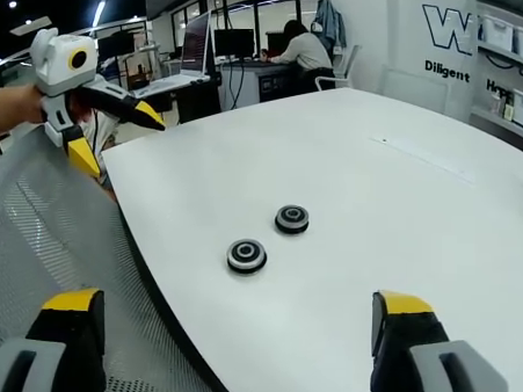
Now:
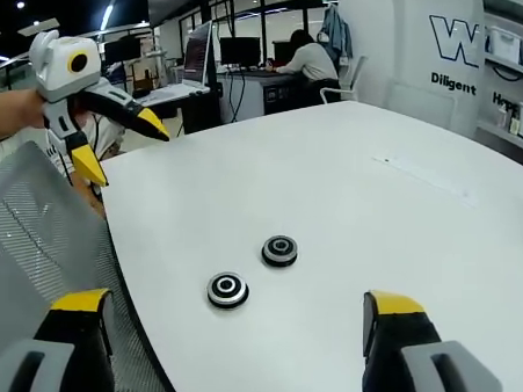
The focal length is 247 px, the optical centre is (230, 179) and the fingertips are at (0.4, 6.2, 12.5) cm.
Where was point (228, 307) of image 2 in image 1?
[247, 272]
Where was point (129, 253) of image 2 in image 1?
[142, 230]
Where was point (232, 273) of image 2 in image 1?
[250, 239]
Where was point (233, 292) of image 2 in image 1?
[252, 257]
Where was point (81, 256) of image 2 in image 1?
[92, 239]
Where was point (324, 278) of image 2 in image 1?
[335, 244]
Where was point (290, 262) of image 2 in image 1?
[302, 229]
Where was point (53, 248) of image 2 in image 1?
[64, 233]
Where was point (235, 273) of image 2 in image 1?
[253, 239]
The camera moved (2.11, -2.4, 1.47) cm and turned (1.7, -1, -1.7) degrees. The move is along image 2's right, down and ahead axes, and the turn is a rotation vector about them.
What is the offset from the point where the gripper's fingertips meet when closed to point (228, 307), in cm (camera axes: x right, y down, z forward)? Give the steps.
In image 1: (247, 272)
Lens distortion: too large to triangulate
Depth by eye ≈ 22.8 cm
Right of the camera ≈ -0.3 cm
Down from the camera ≈ 13.1 cm
Offset = (right, down, depth) - fingertips = (-0.3, 13.1, 22.8) - (0.4, 6.2, 12.5) = (-0.7, 6.9, 10.3) cm
Between the fingers? no
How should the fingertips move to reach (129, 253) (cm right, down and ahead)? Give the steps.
In image 1: (142, 230)
Lens distortion: too large to triangulate
Depth by eye ≈ 31.4 cm
Right of the camera ≈ -14.3 cm
Down from the camera ≈ 10.4 cm
Offset = (right, down, depth) - fingertips = (-14.3, 10.4, 31.4) - (0.4, 6.2, 12.5) = (-14.7, 4.2, 18.9) cm
Between the fingers? no
